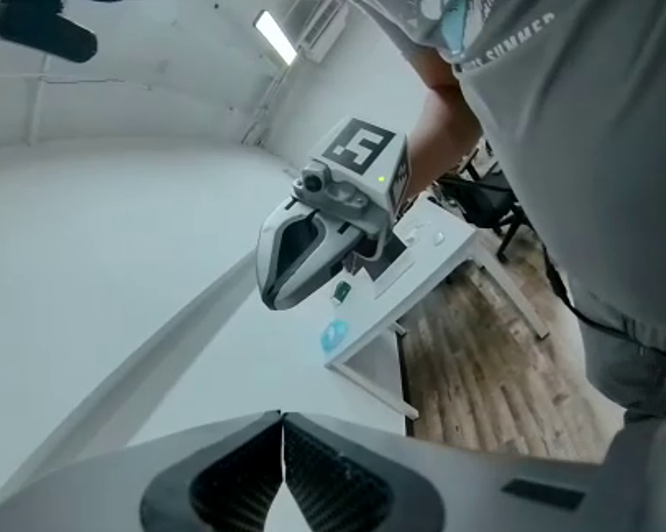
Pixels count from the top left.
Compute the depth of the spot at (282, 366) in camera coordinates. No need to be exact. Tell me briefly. Along the camera's viewing axis, the spot at (282, 366) is 1086 mm out.
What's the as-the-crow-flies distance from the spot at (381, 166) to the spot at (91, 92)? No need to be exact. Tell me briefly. The estimated distance from the spot at (91, 92) to the spot at (381, 166) is 2217 mm.
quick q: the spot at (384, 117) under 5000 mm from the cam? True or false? True.
